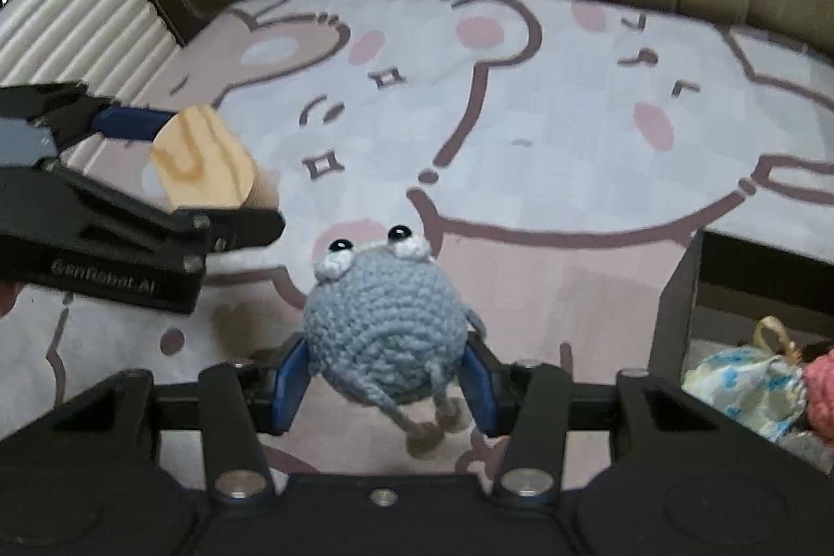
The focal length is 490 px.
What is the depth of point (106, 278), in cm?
13.0
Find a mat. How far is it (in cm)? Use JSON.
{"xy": [509, 107], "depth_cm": 35.0}
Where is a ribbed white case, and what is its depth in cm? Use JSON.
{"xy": [69, 23], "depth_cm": 41.3}
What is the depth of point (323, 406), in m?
0.26
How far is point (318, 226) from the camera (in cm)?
33.0
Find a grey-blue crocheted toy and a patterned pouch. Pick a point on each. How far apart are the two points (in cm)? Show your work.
Grey-blue crocheted toy: at (384, 331), depth ≈ 11.4 cm
Patterned pouch: at (738, 383), depth ≈ 16.8 cm
Offset across the image ≈ 16.3 cm
Depth offset = 16.8 - 11.4 = 5.4 cm
Distance = √(offset across the image² + depth offset²) = √(16.3² + 5.4²) = 17.2 cm
